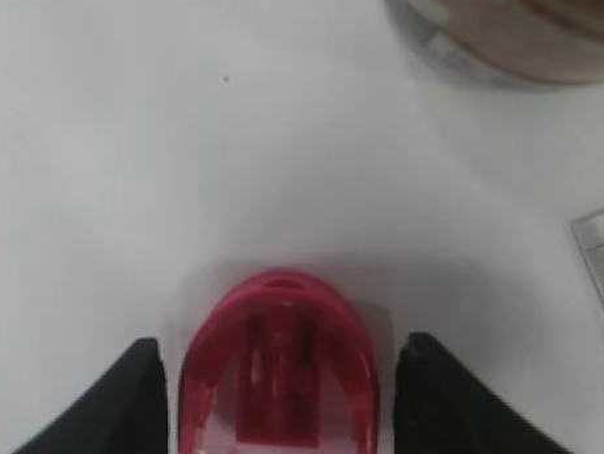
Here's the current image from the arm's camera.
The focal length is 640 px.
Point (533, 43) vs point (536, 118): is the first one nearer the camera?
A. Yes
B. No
A
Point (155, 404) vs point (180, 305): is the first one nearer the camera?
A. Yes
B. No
A
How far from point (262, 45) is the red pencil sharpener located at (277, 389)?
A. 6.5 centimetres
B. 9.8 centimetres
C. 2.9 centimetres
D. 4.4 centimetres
A
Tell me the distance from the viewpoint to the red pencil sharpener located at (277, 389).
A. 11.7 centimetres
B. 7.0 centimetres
A
